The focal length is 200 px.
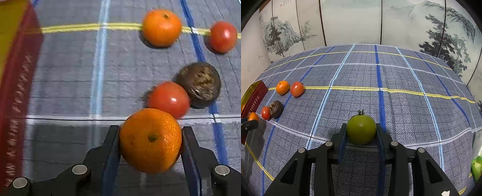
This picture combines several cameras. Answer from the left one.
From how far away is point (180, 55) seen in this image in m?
0.193

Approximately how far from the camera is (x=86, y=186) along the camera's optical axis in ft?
0.249

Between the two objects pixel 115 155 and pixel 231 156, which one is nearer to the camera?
pixel 115 155

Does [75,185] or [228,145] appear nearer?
[75,185]

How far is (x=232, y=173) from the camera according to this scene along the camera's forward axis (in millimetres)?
70

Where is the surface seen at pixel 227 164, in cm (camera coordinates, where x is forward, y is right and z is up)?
(14.1, 8.4, -5.6)

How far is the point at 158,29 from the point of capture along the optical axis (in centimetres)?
17.7

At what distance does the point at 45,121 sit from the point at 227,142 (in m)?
0.155

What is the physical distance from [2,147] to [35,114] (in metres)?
0.052

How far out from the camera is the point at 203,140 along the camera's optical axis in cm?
15.2

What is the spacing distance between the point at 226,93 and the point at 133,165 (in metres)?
0.121

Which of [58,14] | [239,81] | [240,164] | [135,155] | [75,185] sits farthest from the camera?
[58,14]

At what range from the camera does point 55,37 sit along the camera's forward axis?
20.8cm

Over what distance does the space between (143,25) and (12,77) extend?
5.08 inches

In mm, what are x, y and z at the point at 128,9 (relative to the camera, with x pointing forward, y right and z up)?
(229, 8, 107)

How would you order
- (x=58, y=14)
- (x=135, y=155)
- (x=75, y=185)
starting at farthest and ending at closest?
(x=58, y=14), (x=135, y=155), (x=75, y=185)

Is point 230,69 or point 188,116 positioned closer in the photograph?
point 188,116

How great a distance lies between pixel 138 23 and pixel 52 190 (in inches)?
7.57

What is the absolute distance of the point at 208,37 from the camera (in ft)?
0.628

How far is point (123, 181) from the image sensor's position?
14.1 cm

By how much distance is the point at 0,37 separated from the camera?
21.1cm

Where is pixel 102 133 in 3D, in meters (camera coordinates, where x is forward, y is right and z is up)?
(0.159, -0.015, -0.028)

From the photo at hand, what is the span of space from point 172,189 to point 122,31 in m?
0.163
